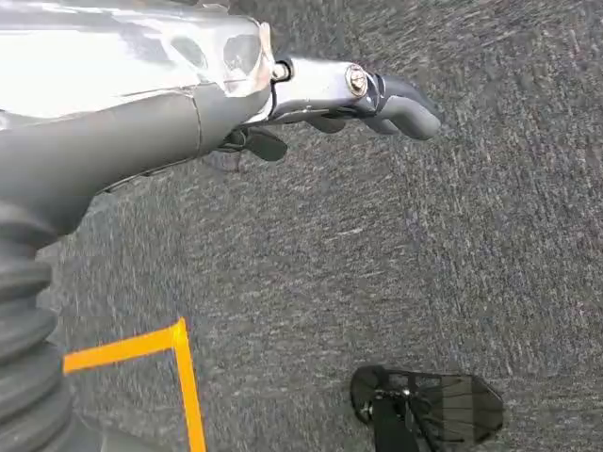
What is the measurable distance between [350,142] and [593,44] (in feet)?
1.11

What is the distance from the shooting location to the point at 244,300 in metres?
0.71

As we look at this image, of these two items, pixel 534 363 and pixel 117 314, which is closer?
pixel 534 363

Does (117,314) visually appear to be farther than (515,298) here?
Yes

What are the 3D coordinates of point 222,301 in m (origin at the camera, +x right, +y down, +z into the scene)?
(-0.137, 0.135, 0.733)

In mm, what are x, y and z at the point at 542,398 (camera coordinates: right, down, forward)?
(298, 215, 468)

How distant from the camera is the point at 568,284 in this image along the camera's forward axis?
460 millimetres

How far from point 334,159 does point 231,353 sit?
37.9cm

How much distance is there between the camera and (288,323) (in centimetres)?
66.1

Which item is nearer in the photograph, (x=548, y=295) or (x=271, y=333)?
(x=548, y=295)

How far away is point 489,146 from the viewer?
51.7 centimetres

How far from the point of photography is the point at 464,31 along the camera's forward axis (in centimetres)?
54.5

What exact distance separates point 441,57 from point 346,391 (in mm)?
510

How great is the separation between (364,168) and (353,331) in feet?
0.81

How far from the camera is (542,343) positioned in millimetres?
471

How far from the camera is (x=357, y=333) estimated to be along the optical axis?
0.60 m

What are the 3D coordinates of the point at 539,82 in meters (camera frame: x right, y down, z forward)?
(0.307, -0.187, 0.491)

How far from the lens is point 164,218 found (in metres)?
0.82

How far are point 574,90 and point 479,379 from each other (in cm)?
38.7

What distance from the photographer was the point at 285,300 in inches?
26.24

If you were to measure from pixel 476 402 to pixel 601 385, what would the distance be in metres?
0.15
